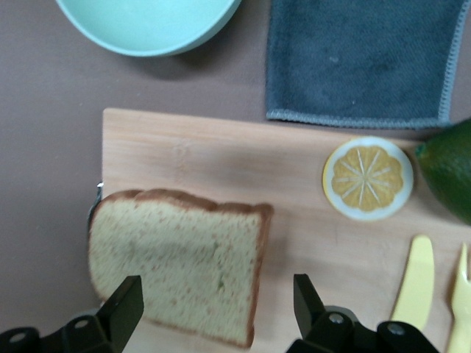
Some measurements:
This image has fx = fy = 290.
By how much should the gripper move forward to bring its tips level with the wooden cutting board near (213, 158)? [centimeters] 6.1 centimeters
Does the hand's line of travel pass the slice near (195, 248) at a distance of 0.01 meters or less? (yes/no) No
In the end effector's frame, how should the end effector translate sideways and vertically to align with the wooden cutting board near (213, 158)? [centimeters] 0.6 centimeters left and 6.8 centimeters up
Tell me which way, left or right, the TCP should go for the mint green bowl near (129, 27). Left
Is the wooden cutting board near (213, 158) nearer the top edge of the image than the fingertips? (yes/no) Yes
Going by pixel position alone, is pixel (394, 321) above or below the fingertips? Below
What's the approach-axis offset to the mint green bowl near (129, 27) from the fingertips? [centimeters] 5.7 centimeters
